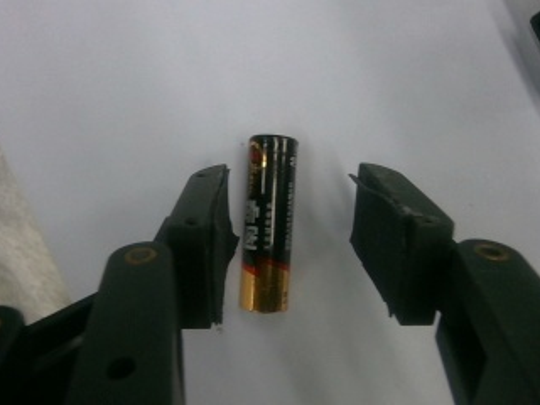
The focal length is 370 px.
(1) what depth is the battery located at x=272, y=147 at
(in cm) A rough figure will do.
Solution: The depth is 10 centimeters.
